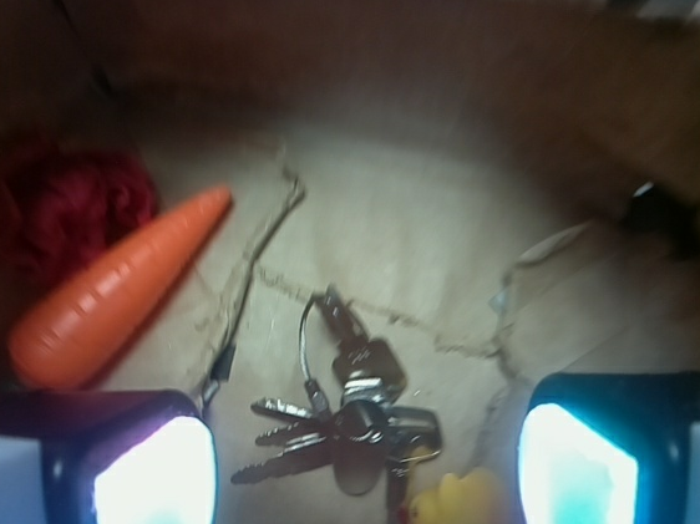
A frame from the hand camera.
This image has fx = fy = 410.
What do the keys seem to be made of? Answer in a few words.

Mostly metal

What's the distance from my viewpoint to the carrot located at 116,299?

Around 14 cm.

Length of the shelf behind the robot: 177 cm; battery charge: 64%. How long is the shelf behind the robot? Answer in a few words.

177 cm

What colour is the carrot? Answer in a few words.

Orange

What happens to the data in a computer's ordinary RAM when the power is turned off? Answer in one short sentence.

The data in RAM is lost when the power goes off.

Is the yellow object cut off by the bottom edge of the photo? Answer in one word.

Yes

